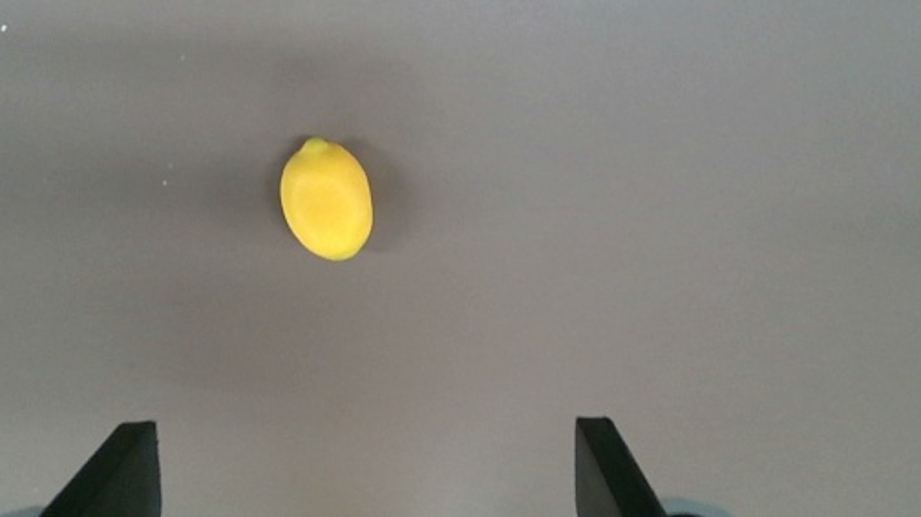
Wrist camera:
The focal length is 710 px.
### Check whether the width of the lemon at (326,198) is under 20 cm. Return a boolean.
true

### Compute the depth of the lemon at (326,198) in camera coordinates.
The z-distance from the camera to the lemon at (326,198) is 48.9 cm.

